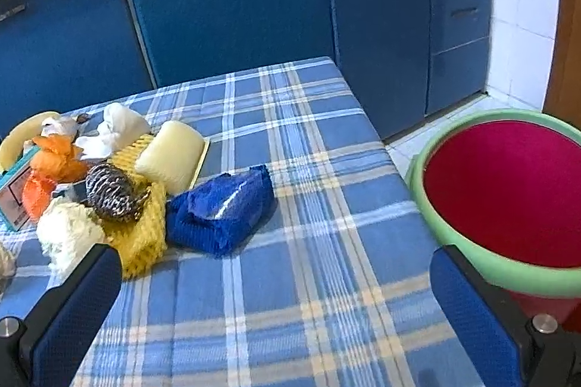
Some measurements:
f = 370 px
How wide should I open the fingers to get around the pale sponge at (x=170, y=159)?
~5.3 cm
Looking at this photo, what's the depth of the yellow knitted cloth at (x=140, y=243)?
~23.5 cm
